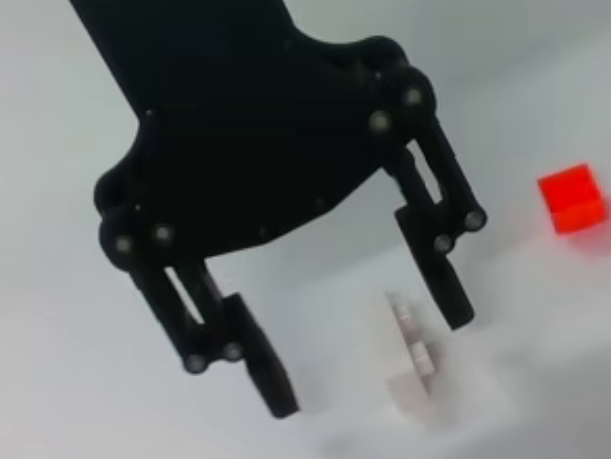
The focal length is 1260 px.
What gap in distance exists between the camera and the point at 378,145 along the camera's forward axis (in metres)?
0.281

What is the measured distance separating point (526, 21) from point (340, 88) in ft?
0.621

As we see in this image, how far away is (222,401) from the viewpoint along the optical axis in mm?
385

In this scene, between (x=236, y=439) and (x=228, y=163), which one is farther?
(x=236, y=439)

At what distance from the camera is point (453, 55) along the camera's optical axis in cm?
44.5

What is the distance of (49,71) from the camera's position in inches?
20.67

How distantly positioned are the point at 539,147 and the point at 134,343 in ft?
0.474

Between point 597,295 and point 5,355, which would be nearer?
point 597,295

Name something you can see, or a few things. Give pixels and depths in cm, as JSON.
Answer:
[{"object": "small white block", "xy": [416, 359], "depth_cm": 35.7}, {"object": "red cube", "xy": [568, 199], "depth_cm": 36.8}]

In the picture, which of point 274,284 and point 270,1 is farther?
point 274,284

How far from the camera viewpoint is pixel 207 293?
299 millimetres

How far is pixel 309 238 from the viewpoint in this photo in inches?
16.26

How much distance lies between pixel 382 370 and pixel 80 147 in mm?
175

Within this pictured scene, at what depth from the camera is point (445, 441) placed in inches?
13.78

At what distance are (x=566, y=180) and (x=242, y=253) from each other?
0.364 ft

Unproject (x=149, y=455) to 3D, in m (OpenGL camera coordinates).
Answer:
(-0.046, -0.067, -0.382)

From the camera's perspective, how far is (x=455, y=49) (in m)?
0.446

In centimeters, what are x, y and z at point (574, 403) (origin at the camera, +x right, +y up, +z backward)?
(7.2, -4.6, -34.3)
